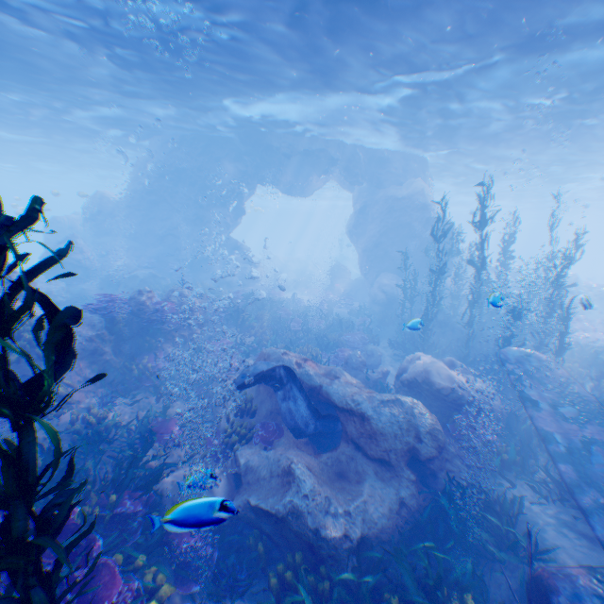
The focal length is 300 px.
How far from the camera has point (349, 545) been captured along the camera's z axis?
19.2 ft

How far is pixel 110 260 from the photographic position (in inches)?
922

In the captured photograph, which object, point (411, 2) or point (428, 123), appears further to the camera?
point (428, 123)

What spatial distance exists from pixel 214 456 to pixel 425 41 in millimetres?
15247

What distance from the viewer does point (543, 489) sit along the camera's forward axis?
24.4ft

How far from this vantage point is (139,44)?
11.8 meters

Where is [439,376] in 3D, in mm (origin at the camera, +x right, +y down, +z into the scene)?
(4320, 2330, 9500)

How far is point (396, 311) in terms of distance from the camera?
21.3m

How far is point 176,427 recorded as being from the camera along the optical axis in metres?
8.32

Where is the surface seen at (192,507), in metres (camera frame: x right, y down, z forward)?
(-0.89, 1.66, 2.45)

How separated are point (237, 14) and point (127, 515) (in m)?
14.2

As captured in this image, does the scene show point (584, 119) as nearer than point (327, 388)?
No

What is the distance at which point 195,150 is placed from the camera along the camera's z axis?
74.5 ft

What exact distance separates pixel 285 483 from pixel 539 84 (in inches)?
715

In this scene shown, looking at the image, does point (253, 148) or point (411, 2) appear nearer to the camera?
point (411, 2)

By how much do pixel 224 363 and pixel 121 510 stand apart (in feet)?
20.0

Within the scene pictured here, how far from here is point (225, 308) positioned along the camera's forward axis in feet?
50.2

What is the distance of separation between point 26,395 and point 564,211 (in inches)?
2911

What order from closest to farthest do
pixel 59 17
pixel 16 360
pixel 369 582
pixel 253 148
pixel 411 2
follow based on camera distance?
pixel 369 582
pixel 16 360
pixel 411 2
pixel 59 17
pixel 253 148

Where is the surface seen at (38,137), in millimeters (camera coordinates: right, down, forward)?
(-22355, -13957, 25594)

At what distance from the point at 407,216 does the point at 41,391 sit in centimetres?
2370

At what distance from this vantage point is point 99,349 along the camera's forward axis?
9.61m

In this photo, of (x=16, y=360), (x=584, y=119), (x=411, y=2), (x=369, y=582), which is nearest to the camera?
(x=369, y=582)
